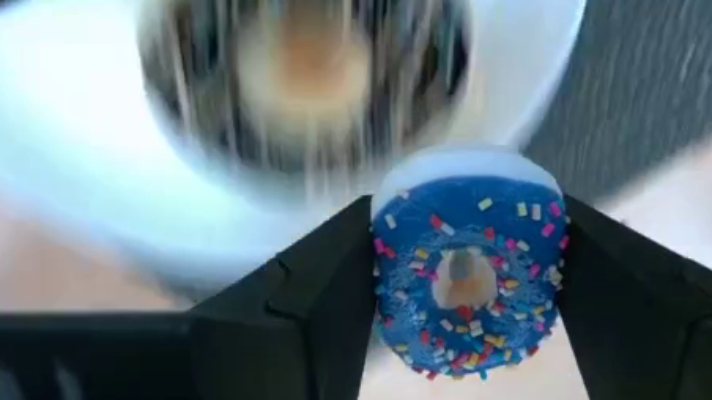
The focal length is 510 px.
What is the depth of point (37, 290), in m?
0.200
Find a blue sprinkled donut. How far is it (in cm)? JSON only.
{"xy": [468, 203], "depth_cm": 8.4}
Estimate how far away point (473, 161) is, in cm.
8.5
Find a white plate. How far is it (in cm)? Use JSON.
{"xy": [30, 107], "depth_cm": 15.0}
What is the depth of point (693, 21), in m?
0.154
